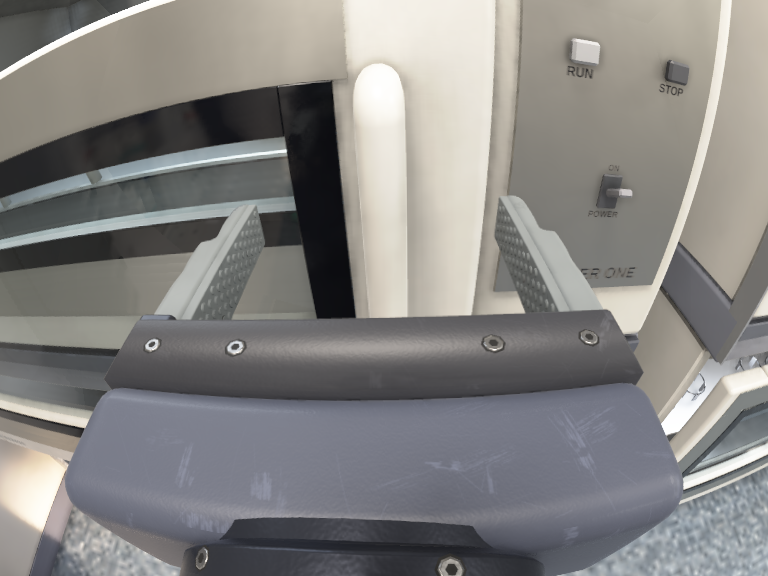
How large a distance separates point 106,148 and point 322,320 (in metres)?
0.210

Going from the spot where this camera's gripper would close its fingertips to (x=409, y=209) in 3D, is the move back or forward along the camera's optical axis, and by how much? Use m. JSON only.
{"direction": "forward", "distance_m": 0.062}

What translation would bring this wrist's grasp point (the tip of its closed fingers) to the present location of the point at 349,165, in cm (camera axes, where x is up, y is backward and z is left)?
(3.8, -4.5, 1.6)

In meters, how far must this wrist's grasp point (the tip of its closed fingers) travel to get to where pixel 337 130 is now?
0.066

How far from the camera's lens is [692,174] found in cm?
24.5

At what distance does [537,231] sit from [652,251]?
0.246 m

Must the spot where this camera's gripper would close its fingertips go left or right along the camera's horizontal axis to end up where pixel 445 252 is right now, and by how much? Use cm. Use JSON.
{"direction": "right", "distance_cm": 4.1}

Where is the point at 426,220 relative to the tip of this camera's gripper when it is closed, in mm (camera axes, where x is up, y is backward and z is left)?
(11, -66, -28)

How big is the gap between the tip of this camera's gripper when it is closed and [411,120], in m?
0.067

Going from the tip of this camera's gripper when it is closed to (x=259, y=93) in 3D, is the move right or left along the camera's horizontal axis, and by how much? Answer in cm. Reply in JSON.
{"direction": "left", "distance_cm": 6.1}

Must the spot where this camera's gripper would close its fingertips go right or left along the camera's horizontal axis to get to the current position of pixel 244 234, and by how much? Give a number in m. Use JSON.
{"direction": "left", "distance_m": 0.050}

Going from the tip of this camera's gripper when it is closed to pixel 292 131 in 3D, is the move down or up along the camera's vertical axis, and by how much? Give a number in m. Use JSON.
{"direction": "up", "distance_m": 0.053}

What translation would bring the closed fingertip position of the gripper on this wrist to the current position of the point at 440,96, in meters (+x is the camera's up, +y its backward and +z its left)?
(0.069, -0.021, -0.032)

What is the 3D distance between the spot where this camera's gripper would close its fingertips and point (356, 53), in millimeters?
87

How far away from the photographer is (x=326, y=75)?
0.173 metres

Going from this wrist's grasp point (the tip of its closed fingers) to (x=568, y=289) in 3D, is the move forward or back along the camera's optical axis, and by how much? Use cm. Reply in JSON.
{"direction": "back", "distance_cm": 5.9}

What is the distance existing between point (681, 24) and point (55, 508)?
67.87 inches

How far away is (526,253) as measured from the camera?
123mm

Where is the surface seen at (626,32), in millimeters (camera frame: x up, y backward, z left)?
(167, -182, -158)

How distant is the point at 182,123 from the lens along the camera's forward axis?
182 millimetres
